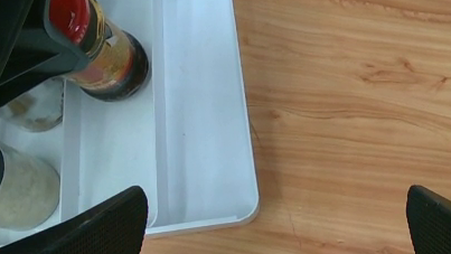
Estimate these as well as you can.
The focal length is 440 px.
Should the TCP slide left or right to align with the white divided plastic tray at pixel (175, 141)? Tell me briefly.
Left, no doubt.
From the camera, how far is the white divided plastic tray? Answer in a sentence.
That's 15.8 inches.
